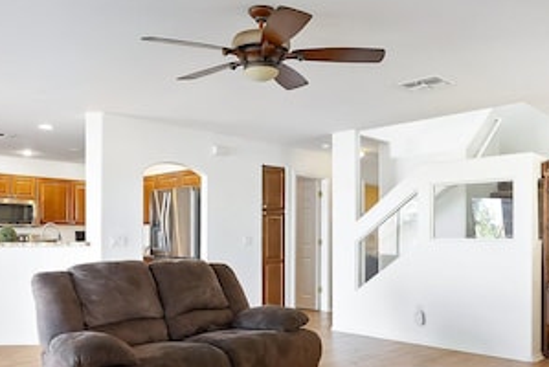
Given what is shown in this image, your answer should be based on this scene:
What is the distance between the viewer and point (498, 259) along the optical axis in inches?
201

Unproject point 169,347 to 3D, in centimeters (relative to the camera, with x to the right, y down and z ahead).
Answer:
(-61, 96, 307)

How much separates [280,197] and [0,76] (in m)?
4.29

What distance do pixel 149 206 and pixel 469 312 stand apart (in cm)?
525

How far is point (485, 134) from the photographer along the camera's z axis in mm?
6327

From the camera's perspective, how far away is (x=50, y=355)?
2933 millimetres

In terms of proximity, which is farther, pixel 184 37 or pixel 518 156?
pixel 518 156

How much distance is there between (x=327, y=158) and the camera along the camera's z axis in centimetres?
836

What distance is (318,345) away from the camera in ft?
12.2

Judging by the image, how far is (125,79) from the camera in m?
4.22

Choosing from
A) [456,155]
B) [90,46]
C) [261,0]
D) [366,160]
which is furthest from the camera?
[366,160]

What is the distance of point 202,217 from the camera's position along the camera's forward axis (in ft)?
21.1

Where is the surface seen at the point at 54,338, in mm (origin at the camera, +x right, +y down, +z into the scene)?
(-1269, 896, 3019)

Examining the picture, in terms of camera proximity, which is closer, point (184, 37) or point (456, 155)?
point (184, 37)

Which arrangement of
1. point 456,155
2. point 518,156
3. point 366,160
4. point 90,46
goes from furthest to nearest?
1. point 366,160
2. point 456,155
3. point 518,156
4. point 90,46

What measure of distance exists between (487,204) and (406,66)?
205cm

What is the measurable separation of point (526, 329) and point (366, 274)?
1.86 m

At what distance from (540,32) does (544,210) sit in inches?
89.7

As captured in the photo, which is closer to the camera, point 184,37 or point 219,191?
point 184,37

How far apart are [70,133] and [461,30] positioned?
4607 mm

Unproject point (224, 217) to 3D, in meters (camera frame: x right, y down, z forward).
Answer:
(-0.60, 0.43, 6.54)

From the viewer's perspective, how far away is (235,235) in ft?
21.8

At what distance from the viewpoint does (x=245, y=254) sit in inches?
266
